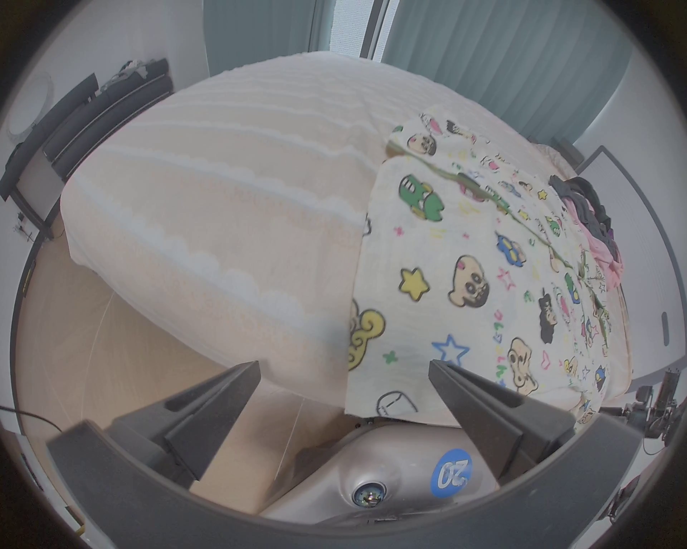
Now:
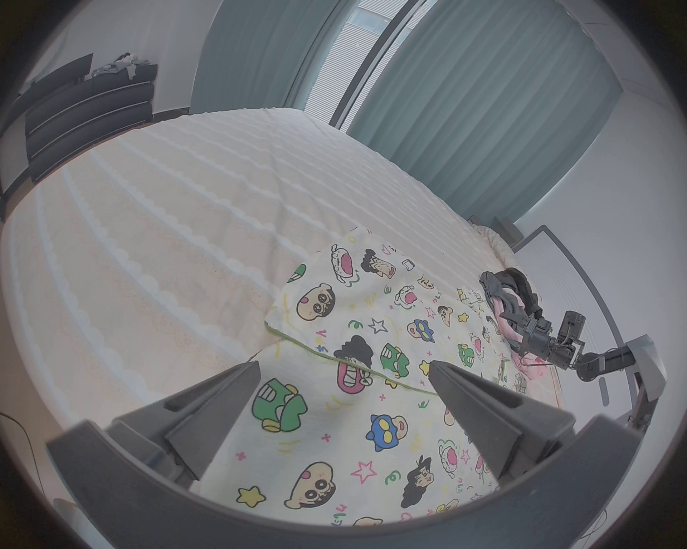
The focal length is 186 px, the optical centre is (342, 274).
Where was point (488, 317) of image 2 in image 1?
[564, 208]
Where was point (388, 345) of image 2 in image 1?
[488, 187]
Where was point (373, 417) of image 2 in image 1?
[496, 233]
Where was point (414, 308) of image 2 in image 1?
[499, 173]
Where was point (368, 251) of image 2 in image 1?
[449, 122]
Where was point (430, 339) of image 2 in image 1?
[521, 197]
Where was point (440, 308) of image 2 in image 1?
[520, 183]
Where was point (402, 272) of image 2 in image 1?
[481, 144]
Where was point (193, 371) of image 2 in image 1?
[332, 172]
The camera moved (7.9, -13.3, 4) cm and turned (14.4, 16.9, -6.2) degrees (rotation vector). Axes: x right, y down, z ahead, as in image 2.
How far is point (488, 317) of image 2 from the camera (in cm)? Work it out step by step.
Match in image 1: (564, 208)
Lens distortion: too large to triangulate
Estimated depth ≈ 40.7 cm
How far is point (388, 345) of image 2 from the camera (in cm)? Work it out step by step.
Match in image 1: (488, 187)
Lens distortion: too large to triangulate
Estimated depth ≈ 22.4 cm
